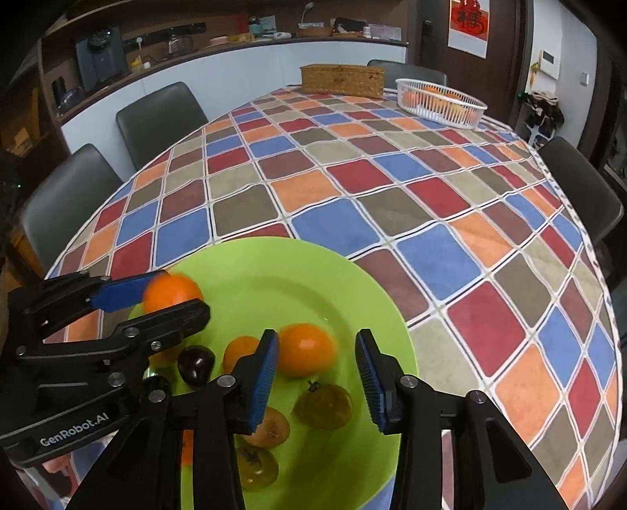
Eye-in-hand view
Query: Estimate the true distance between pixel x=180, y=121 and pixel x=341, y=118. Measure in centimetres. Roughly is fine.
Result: 74
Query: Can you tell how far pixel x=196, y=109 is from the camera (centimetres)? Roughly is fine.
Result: 78
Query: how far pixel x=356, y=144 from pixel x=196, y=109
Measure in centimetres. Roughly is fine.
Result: 87
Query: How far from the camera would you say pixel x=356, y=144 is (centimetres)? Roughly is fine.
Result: 35
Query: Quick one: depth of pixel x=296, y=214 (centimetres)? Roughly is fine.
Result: 24
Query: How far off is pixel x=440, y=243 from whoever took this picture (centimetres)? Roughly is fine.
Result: 21
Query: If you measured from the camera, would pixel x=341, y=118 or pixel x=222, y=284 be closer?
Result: pixel x=222, y=284
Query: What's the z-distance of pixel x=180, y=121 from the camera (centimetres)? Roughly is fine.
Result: 73
